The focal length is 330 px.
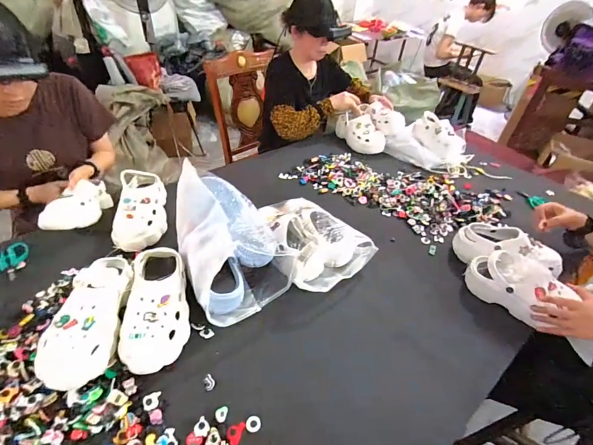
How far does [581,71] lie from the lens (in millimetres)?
2050

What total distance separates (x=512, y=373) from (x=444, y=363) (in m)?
0.424

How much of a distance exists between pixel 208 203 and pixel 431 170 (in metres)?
0.868

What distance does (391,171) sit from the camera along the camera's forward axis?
3.925 feet

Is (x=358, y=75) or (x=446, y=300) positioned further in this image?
(x=358, y=75)

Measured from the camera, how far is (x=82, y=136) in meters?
1.004

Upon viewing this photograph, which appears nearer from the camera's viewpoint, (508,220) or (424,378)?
(424,378)

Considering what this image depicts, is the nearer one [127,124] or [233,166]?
[233,166]

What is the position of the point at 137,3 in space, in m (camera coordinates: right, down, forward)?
(-1.086, -1.495, 2.233)

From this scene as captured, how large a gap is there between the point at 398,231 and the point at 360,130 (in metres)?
0.492

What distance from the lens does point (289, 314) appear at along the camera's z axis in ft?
2.588

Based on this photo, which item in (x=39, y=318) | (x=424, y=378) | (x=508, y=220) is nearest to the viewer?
(x=39, y=318)

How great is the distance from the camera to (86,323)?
0.576 meters

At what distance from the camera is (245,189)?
1.112 m

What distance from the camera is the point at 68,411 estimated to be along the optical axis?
0.550 metres

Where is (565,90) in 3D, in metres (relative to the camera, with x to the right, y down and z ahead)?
(1.769, -0.870, 2.157)

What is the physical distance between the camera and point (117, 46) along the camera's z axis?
2.233 meters

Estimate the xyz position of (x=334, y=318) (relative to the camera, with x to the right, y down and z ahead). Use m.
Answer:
(0.098, 0.243, 0.834)

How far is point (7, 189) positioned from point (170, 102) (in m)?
1.368

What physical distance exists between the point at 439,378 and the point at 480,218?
1.671ft

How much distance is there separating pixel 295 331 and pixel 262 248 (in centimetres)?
26.4

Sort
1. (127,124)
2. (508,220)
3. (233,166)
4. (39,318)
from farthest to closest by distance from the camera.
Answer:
1. (127,124)
2. (233,166)
3. (508,220)
4. (39,318)

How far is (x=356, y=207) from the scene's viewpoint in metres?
1.058
